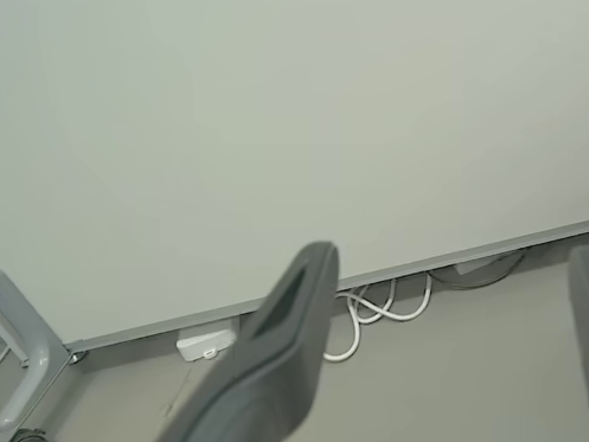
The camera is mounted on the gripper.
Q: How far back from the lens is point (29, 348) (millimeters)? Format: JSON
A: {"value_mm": 1036}
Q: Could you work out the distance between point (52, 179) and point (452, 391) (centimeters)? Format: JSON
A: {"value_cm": 60.3}
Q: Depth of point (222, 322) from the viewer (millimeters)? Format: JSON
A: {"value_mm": 1007}
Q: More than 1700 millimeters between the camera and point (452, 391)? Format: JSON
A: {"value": false}
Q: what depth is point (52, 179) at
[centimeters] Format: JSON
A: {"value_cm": 88.4}
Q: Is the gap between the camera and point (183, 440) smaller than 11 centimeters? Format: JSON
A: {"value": true}
